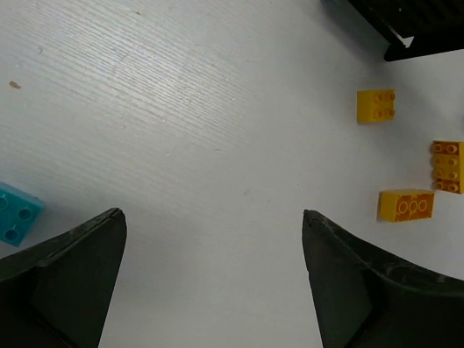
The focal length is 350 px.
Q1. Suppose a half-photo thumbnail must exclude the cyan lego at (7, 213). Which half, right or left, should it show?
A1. right

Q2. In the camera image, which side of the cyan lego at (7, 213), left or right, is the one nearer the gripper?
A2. right

